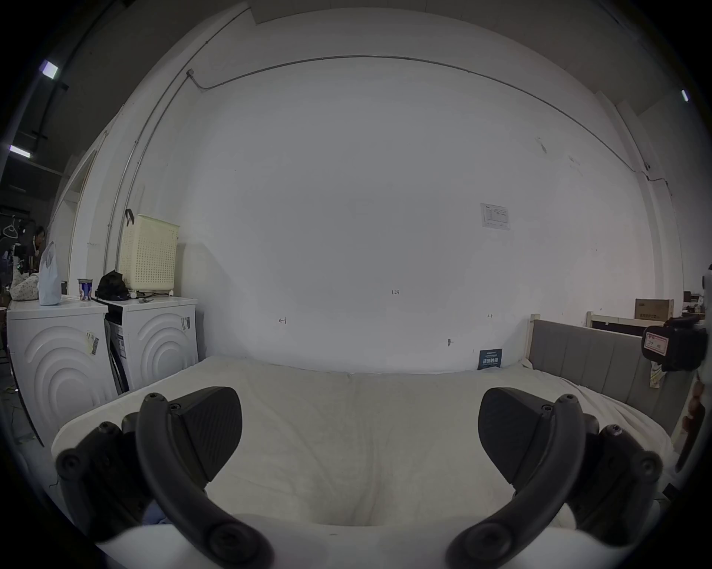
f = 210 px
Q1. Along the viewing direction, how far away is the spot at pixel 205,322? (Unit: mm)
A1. approximately 1213 millimeters

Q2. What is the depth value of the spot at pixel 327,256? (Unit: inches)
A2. approximately 46.6 inches

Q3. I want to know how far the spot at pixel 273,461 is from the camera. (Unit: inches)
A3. approximately 15.4 inches

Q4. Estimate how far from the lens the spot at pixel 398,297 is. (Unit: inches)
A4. approximately 45.6 inches

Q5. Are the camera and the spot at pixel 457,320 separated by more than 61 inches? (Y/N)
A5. N

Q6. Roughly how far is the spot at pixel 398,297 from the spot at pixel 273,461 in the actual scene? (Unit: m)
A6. approximately 0.967 meters

